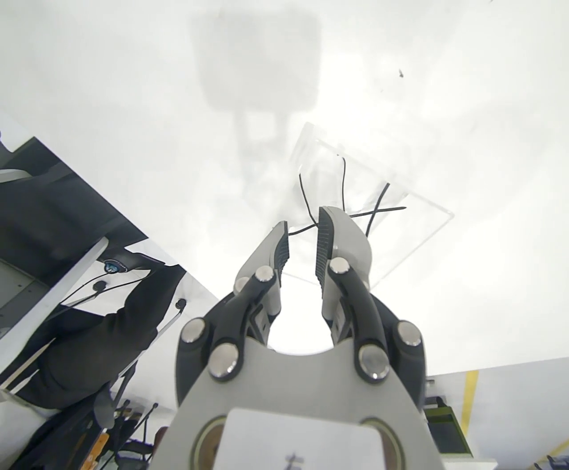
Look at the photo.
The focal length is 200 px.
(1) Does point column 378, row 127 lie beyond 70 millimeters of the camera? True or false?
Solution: True.
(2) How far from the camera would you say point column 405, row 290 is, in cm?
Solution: 21.6 centimeters.
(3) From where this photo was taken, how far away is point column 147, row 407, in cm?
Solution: 269.6 centimeters.
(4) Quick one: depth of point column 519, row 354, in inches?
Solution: 11.1 inches.
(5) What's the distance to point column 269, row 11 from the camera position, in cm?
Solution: 10.1 centimeters.
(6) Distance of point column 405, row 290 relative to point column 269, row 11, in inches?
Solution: 9.9 inches.
